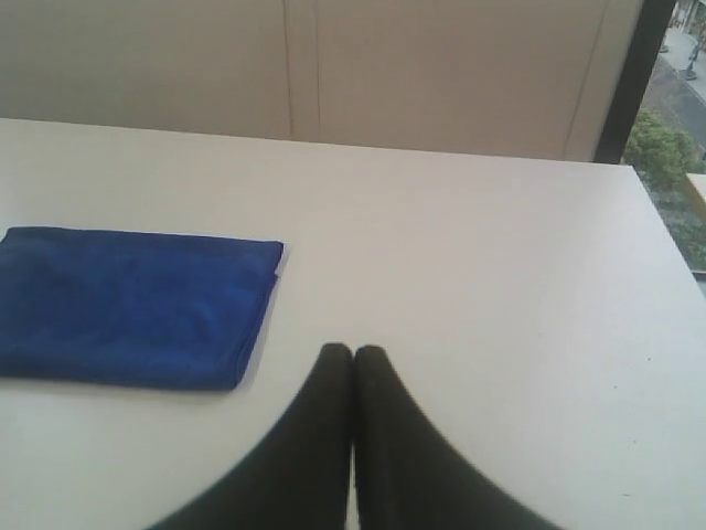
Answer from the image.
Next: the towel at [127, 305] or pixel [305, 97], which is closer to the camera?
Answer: towel at [127, 305]
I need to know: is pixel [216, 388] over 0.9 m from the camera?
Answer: nope
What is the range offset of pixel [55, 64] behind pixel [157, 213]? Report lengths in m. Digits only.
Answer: 0.358
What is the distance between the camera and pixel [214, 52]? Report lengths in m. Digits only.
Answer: 0.957
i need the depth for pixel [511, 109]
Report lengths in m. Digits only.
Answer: 0.973
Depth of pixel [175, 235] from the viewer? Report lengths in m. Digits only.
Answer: 0.592
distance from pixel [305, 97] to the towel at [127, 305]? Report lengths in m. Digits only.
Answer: 0.595
